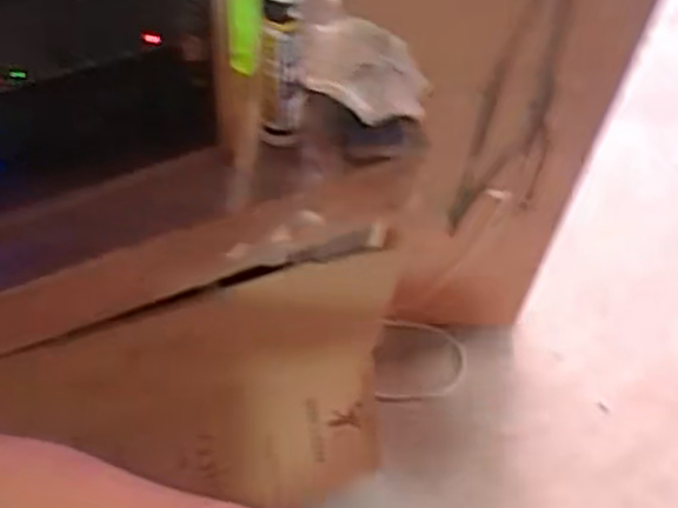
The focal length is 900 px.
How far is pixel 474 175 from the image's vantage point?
1.362 metres

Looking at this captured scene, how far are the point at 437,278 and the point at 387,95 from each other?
0.709m

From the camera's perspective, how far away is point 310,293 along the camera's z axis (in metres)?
1.148

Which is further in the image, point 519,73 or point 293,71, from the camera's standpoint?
point 519,73

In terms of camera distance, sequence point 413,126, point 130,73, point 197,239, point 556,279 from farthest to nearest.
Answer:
point 556,279, point 413,126, point 197,239, point 130,73

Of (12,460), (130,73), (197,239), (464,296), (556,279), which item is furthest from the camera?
(556,279)

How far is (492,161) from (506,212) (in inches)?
4.50

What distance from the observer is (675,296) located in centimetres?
193.8

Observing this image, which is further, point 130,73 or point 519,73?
point 519,73

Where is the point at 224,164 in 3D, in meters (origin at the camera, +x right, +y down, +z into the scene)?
(-0.121, -0.095, 0.943)

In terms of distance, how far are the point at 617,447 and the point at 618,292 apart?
1.159 ft

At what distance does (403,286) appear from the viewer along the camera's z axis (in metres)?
1.719

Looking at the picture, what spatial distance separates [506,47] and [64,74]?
24.57 inches

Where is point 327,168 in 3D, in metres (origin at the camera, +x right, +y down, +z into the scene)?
(-0.012, -0.093, 0.973)

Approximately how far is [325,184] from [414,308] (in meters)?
0.833

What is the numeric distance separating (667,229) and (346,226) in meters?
1.204

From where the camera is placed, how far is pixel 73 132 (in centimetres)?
85.6

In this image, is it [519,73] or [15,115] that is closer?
[15,115]

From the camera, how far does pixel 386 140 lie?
0.977 m

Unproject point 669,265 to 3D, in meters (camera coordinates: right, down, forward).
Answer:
(0.734, 0.025, 1.984)

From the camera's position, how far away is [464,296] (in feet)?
5.615

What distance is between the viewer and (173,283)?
96.0cm

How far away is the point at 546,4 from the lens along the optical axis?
1.150 m
